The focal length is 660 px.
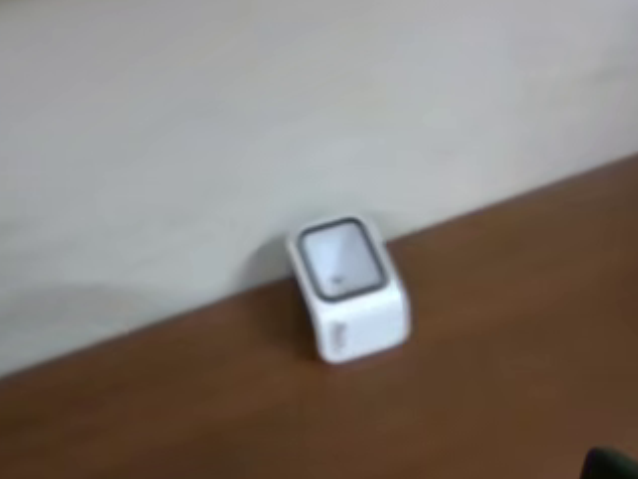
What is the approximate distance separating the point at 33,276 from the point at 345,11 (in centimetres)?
38.4

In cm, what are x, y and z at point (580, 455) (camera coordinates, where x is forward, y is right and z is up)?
(56.4, 21.9, -18.3)

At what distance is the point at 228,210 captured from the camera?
66.3 centimetres

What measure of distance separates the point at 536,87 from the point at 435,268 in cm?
22.5

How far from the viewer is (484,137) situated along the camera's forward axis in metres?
0.752

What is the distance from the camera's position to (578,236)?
0.771 m

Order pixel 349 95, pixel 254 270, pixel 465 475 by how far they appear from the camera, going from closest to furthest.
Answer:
pixel 465 475 → pixel 349 95 → pixel 254 270

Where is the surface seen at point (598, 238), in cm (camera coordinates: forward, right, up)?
(76.6, 31.3, 0.0)

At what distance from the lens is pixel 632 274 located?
719 mm

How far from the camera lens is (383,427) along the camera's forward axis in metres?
0.594

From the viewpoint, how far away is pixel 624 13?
728mm

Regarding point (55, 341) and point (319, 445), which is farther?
point (55, 341)

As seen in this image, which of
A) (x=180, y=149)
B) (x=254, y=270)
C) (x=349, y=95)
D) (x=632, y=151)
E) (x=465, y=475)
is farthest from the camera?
(x=632, y=151)

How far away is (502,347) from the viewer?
2.150 ft

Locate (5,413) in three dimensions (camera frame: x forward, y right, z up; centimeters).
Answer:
(62.3, -31.5, -17.5)

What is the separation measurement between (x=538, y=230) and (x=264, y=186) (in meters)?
0.332

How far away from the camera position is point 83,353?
0.678 meters

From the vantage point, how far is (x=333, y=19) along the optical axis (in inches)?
23.12

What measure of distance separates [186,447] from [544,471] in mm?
310

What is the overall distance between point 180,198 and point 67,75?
0.533 feet

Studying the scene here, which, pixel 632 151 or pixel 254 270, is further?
pixel 632 151

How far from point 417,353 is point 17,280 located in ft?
1.305
